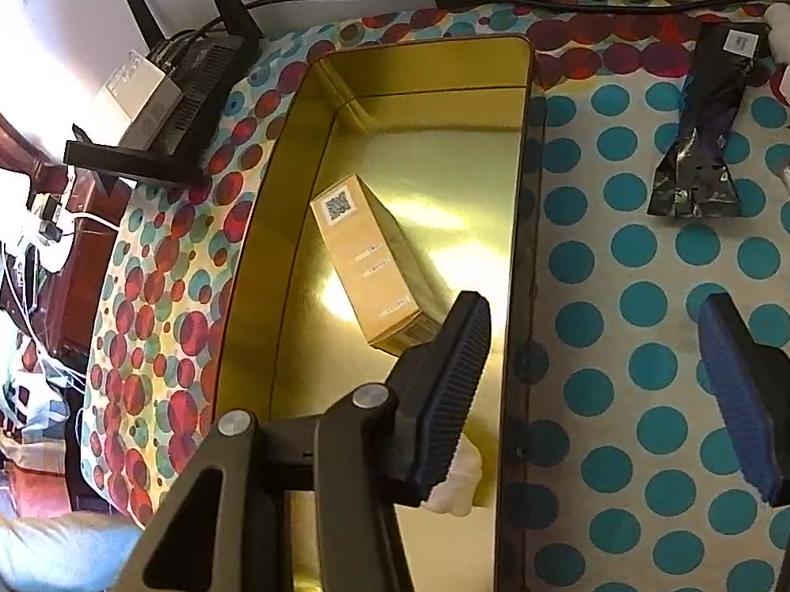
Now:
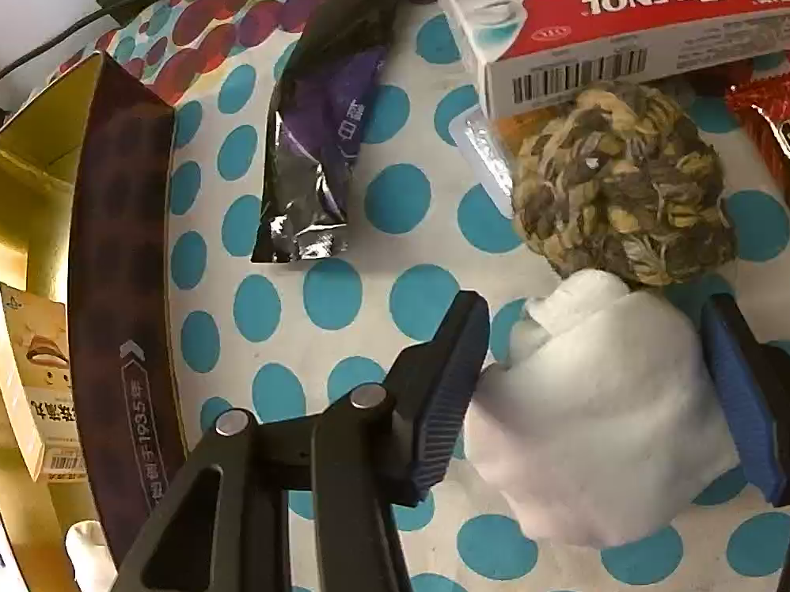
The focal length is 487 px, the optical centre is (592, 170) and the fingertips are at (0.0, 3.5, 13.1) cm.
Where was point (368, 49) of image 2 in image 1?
[733, 107]
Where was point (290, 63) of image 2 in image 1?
[687, 101]
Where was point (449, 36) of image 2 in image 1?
[771, 111]
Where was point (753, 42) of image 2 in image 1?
out of view
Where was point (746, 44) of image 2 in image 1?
out of view
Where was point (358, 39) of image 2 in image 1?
[729, 99]
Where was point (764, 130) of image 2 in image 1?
out of view
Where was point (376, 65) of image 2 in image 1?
[732, 118]
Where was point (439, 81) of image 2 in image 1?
[767, 137]
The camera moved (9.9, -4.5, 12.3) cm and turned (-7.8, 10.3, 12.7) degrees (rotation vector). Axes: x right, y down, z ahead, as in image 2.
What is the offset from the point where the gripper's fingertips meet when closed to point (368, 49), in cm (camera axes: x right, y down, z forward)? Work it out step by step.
In image 1: (733, 107)
Lens distortion: too large to triangulate
Depth by eye ≈ 15.9 cm
Right of the camera ≈ -8.1 cm
Down from the camera ≈ -4.4 cm
From the fingertips = (right, down, depth) − fingertips = (-8.1, -4.4, 15.9) − (0.0, 3.5, 13.1) = (-8.1, -7.9, 2.8) cm
Between the fingers? no
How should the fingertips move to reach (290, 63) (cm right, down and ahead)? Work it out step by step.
In image 1: (687, 101)
Lens distortion: too large to triangulate
Depth by eye ≈ 14.1 cm
Right of the camera ≈ -10.4 cm
Down from the camera ≈ -3.7 cm
From the fingertips = (right, down, depth) − fingertips = (-10.4, -3.7, 14.1) − (0.0, 3.5, 13.1) = (-10.4, -7.2, 1.0) cm
Between the fingers? no
